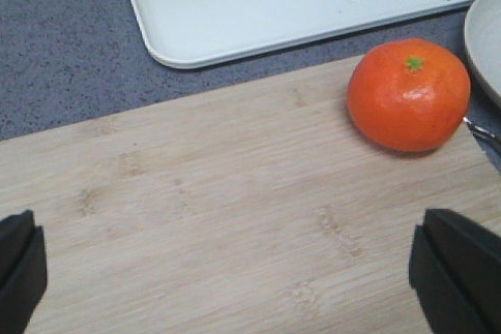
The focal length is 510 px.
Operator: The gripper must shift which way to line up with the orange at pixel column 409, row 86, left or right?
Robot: right
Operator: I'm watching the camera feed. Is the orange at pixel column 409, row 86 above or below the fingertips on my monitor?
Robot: above
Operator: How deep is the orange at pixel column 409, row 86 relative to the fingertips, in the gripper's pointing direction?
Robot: 7.3 in
